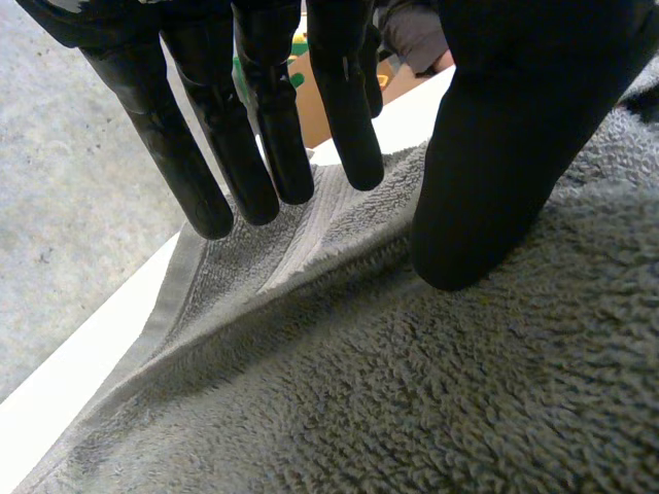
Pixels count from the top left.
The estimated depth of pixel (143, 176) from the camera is 798 mm.
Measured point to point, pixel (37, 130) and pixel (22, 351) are 358 mm apart.
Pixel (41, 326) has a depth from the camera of 549 mm.
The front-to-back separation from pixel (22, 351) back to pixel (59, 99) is 176 mm.
